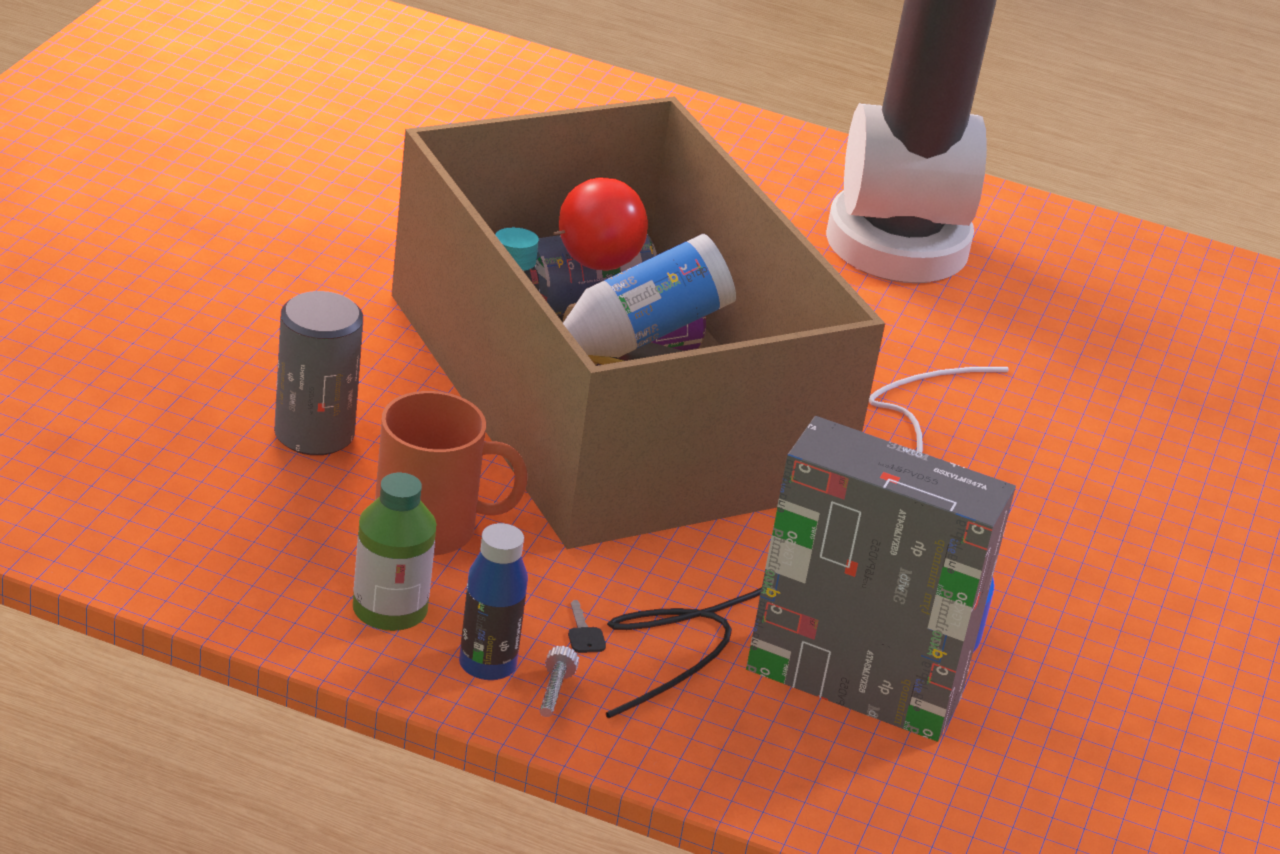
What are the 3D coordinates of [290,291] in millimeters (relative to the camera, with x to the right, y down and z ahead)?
(-310, -120, 2327)

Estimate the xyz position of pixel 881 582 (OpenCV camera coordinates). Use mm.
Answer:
(174, 112, 1889)

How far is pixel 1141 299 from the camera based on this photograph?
8.200ft

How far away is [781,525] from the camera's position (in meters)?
1.90

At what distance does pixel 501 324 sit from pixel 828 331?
26.6cm

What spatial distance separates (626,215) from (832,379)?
26.5 cm

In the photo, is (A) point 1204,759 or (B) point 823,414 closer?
(A) point 1204,759

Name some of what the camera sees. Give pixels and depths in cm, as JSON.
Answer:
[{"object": "can", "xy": [318, 372], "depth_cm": 208.2}, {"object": "cylinder", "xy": [520, 246], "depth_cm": 225.5}]

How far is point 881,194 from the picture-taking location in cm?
242.9

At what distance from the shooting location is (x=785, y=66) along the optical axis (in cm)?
482.8

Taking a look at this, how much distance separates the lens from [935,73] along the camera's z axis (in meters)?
2.37

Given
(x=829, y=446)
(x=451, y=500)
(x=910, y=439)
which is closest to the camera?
(x=829, y=446)

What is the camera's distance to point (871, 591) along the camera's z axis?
74.66 inches

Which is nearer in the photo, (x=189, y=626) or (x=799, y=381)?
(x=189, y=626)

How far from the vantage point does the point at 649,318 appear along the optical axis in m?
2.10

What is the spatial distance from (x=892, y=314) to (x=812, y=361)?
14.30 inches

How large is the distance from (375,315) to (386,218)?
0.545ft

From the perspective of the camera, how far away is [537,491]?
2110 millimetres
